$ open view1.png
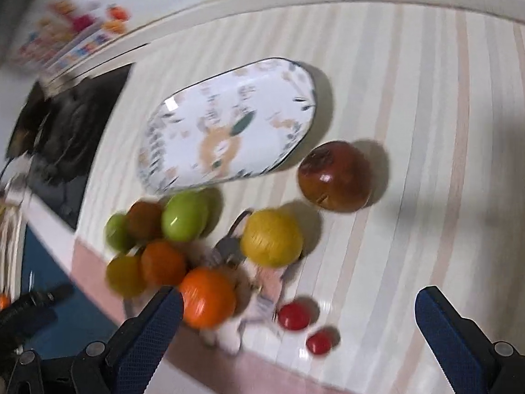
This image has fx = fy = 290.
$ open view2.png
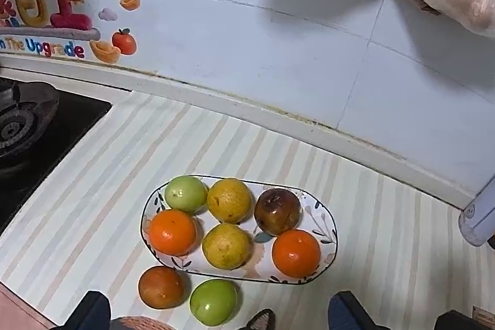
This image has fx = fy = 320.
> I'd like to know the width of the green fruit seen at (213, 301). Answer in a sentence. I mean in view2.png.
For the green fruit seen at (213, 301), the width is 0.056 m.
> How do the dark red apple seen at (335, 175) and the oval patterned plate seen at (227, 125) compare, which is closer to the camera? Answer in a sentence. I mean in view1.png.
Of the dark red apple seen at (335, 175) and the oval patterned plate seen at (227, 125), the one in front from the camera's view is the dark red apple.
